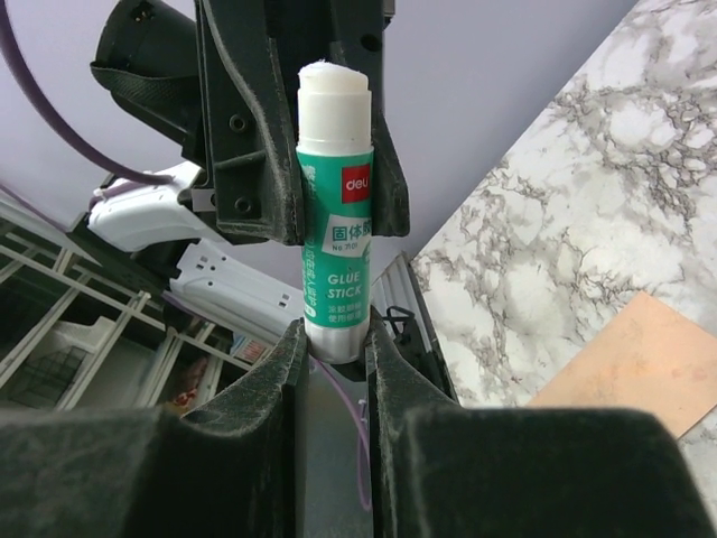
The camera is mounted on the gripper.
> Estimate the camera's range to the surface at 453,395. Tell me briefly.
Relative to the camera, the surface at 453,395 sits at a depth of 526 millimeters.
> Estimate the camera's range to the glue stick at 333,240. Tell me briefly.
Relative to the camera, the glue stick at 333,240 sits at a depth of 111 millimeters.
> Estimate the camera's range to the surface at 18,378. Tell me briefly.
Relative to the camera, the surface at 18,378 sits at a depth of 2161 millimeters.
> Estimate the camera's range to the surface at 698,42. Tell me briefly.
Relative to the camera, the surface at 698,42 sits at a depth of 478 millimeters.
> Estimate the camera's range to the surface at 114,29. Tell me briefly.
Relative to the camera, the surface at 114,29 sits at a depth of 215 millimeters.
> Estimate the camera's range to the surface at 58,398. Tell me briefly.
Relative to the camera, the surface at 58,398 sits at a depth of 2222 millimeters.
